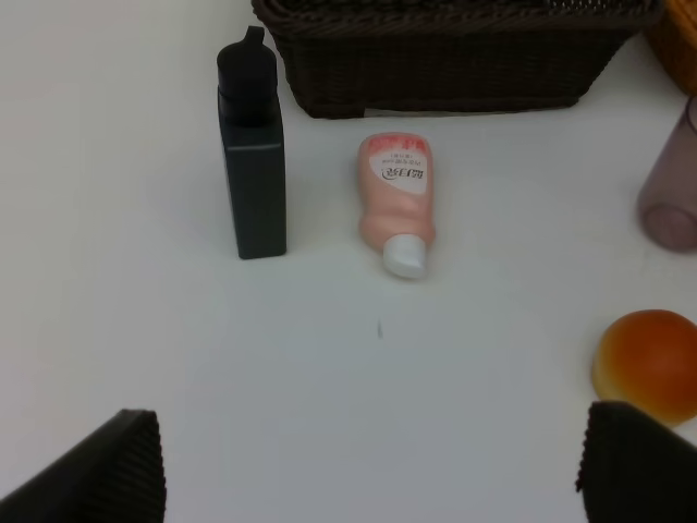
Which of the bottle located at (251, 119) or the dark basket located at (359, 57) is nearest the gripper's fingertips? Answer in a sentence.
Answer: Given the bottle located at (251, 119) and the dark basket located at (359, 57), the closer one to the gripper is the bottle.
